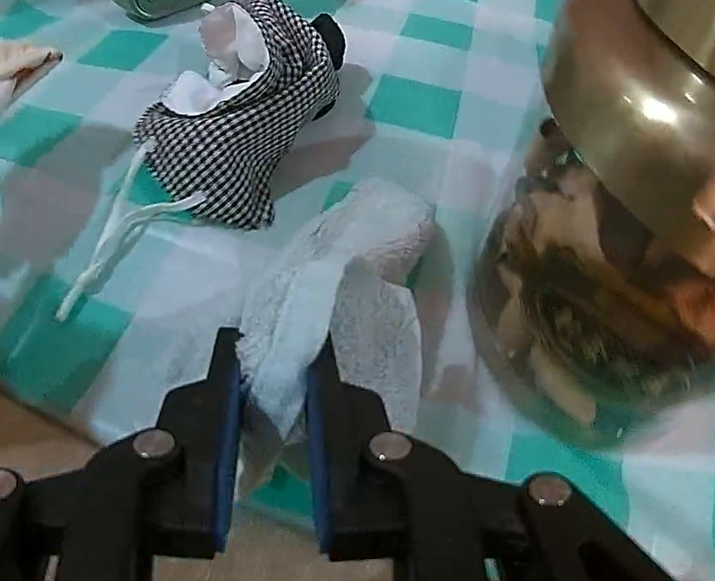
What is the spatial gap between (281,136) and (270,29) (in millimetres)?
54

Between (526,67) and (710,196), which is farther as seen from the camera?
(526,67)

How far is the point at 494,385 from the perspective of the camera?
0.211 metres

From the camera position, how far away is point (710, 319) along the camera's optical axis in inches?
4.91

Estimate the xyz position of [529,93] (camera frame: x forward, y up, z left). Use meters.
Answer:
(0.339, 0.133, -0.125)

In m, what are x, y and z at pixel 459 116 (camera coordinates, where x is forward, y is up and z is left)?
(0.314, 0.107, -0.066)

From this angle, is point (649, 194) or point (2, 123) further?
point (2, 123)

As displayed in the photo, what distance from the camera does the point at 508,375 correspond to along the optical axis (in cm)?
20.7

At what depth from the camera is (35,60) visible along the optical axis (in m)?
0.208

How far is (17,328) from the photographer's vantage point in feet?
0.656

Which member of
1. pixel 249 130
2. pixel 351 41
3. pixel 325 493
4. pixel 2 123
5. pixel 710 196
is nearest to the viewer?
pixel 325 493

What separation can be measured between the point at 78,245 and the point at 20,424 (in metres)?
0.095

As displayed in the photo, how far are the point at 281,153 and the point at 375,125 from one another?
0.069 m

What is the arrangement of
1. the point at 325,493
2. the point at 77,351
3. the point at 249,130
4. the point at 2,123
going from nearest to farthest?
1. the point at 325,493
2. the point at 77,351
3. the point at 249,130
4. the point at 2,123

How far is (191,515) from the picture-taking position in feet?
0.224

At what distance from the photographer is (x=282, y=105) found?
0.789ft

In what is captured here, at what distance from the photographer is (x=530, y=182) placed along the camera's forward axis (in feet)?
0.562

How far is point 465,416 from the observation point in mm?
202

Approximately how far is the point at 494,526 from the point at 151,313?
183 millimetres

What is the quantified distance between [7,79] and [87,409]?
0.161m

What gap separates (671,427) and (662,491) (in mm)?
31

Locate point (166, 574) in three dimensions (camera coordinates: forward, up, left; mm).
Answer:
(155, -102, 60)
